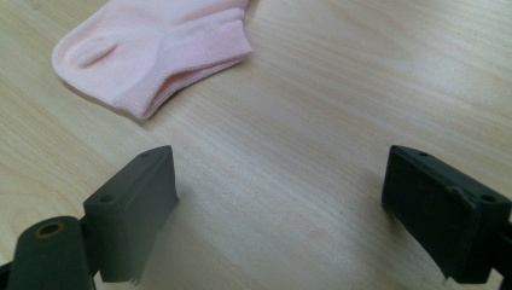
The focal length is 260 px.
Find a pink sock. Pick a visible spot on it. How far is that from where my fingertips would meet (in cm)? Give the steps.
Where the fingertips would meet: at (276, 160), depth ≈ 11.2 cm
Pink sock: at (150, 45), depth ≈ 14.4 cm
Forward = object depth - fingertip depth = 14.4 - 11.2 = 3.2 cm
Right of the fingertips ≈ -6.7 cm
Down from the fingertips ≈ -6.1 cm
Straight-line distance = √(forward² + right² + down²) = √(3.2² + (-6.7)² + (-6.1)²) = 9.6 cm
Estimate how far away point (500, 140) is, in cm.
11.4
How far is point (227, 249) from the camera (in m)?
0.09
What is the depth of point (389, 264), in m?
0.09
